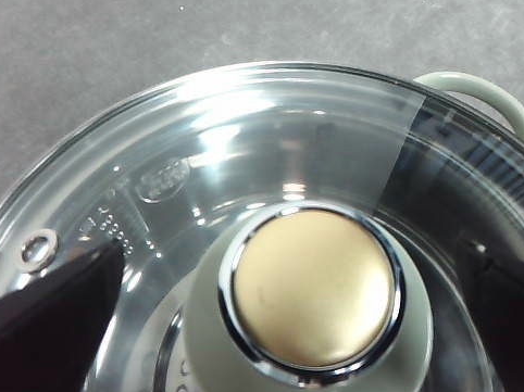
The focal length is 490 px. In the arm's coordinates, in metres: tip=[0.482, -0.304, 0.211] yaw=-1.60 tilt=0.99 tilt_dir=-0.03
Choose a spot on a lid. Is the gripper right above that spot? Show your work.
Lid: at (219, 146)
Where the gripper would land: (290, 252)
Offset right in the image: about -0.033 m
Offset up in the image: about 0.080 m
Image right, in the arm's axes = (cos(yaw), sin(yaw)) = (cos(-1.60), sin(-1.60)) = (-0.029, -1.000)
Image up, in the arm's axes = (-sin(yaw), cos(yaw)) = (1.000, -0.029)
Move = offset right * image right + offset up * image up = -0.033 * (-0.029, -1.000) + 0.080 * (1.000, -0.029) = (0.081, 0.031) m
New position = tip + move = (0.482, -0.304) + (0.081, 0.031) = (0.563, -0.273) m
Length of the move = sqrt(0.081^2 + 0.031^2) = 0.087 m
Lined up (within 0.02 m)? 0.087 >= 0.02, so no
